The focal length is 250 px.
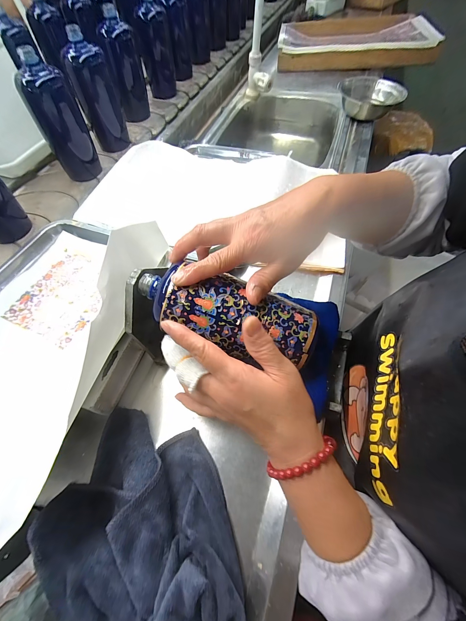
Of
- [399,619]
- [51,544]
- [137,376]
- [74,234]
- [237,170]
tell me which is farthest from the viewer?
[237,170]

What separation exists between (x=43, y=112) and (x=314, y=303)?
59.4 cm

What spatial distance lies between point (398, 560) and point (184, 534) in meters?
0.178

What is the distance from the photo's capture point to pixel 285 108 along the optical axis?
32.80 inches

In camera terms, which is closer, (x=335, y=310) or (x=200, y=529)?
(x=200, y=529)

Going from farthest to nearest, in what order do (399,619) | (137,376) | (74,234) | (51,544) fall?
(74,234), (137,376), (51,544), (399,619)

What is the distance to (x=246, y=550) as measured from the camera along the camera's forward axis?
237 millimetres

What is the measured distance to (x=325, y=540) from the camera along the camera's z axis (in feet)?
0.610

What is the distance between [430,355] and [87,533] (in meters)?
0.337

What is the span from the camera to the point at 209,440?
0.289 m

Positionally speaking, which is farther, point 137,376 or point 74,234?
point 74,234

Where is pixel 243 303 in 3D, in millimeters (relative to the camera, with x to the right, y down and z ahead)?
(9, -6, 237)

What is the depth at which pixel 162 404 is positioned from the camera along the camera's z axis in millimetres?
316

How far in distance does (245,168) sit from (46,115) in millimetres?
399

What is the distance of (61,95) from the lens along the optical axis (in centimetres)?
45.9

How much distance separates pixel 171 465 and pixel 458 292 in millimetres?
315

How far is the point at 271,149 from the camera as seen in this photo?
0.841 m

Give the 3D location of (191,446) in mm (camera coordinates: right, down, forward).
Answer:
(-50, 162, 283)

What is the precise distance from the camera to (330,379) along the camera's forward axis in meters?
0.309

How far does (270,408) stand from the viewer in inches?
7.72

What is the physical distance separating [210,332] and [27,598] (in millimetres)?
312

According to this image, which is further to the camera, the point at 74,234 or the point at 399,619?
the point at 74,234

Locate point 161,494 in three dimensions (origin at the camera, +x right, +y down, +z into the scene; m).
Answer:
(-0.072, 0.185, 0.236)
